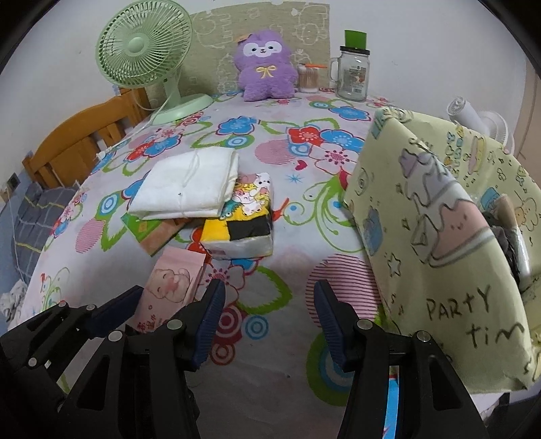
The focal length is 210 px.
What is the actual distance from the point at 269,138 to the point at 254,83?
22.8 cm

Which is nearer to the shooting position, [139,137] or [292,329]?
[292,329]

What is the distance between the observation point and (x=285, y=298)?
0.453 ft

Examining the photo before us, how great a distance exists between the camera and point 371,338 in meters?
0.064

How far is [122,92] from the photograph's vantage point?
411 mm

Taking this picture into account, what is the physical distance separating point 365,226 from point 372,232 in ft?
0.044

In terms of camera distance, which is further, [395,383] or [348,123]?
[348,123]

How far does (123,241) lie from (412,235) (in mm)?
245

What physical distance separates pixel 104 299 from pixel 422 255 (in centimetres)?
23.8

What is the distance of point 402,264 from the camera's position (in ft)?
0.306

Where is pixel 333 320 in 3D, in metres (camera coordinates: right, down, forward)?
(0.028, 0.038, 0.081)

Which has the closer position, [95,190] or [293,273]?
[293,273]

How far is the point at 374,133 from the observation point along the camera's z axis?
0.104 metres

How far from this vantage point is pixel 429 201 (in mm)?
68

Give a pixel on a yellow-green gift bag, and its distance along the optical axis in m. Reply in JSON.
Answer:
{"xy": [436, 216], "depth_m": 0.064}

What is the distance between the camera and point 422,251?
7.5 centimetres

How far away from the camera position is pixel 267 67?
362mm

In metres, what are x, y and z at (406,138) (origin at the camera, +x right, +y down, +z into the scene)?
(0.066, -0.045, 0.076)
